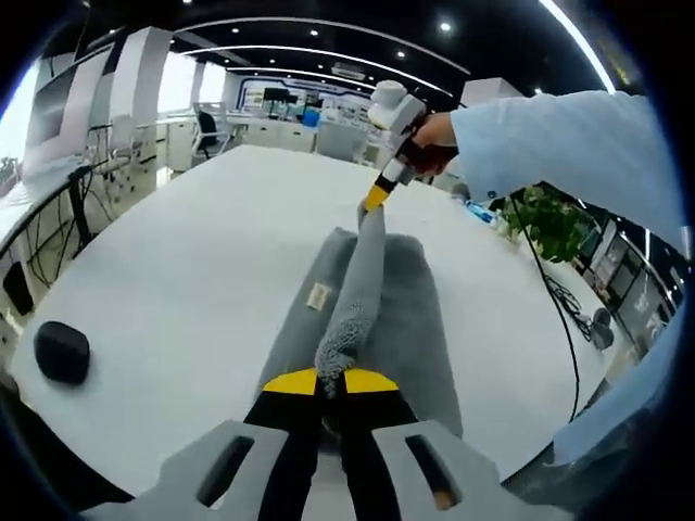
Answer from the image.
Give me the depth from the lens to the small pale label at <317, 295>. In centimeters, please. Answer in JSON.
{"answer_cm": 26.3}

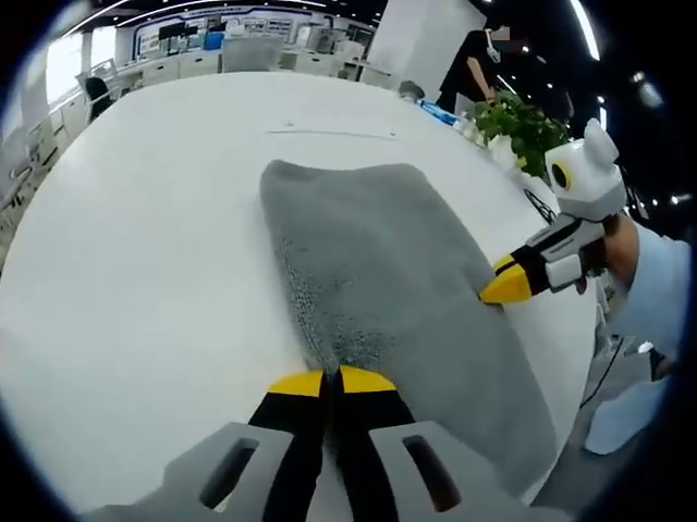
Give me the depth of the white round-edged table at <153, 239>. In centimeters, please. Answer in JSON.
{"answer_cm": 13.6}

